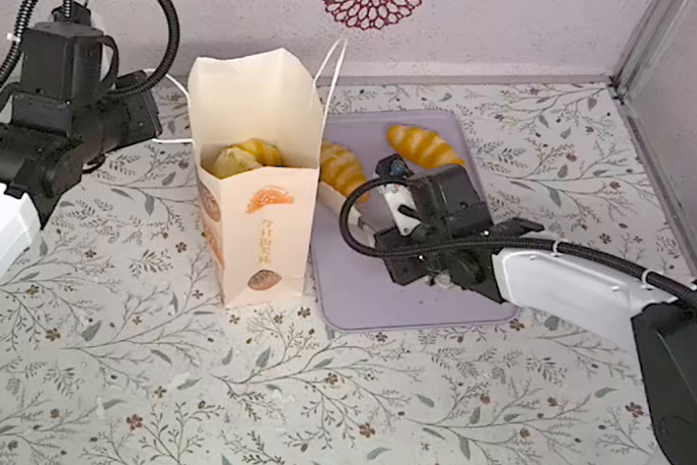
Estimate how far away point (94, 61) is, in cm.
60.0
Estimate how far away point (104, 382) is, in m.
0.912
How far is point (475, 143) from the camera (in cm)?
115.8
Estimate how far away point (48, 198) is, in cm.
55.3
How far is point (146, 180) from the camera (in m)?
1.109
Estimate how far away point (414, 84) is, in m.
1.244
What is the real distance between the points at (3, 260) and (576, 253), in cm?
46.4
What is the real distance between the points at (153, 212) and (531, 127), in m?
0.621
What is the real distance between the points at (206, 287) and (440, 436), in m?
0.349
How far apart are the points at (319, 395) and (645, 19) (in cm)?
80.7
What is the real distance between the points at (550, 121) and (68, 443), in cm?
87.1
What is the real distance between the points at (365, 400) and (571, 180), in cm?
49.1
